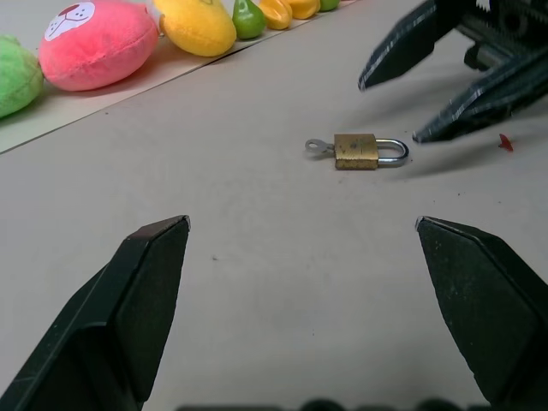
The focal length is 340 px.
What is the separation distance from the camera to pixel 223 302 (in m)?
0.14

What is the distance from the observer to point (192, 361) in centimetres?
12.2

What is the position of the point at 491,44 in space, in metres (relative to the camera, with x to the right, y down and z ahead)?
(0.121, -0.091, 0.185)

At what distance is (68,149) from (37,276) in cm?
9.9

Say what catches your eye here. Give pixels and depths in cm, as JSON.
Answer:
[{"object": "small silvery key", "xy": [317, 148], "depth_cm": 20.1}]

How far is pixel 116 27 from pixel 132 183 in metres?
0.13

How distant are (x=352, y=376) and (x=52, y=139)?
236 mm

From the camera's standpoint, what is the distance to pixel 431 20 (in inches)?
7.08

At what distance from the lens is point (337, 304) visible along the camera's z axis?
0.14 m

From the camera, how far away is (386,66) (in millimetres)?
186

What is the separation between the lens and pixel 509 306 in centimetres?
6.5

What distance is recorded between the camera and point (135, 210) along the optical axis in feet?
0.58

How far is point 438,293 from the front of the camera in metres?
0.09

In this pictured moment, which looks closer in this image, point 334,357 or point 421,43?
point 334,357

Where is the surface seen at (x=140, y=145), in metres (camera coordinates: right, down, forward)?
(-0.085, -0.039, 0.215)

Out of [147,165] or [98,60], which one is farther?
[98,60]

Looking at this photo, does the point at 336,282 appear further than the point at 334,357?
Yes

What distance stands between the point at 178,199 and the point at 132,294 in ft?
0.39
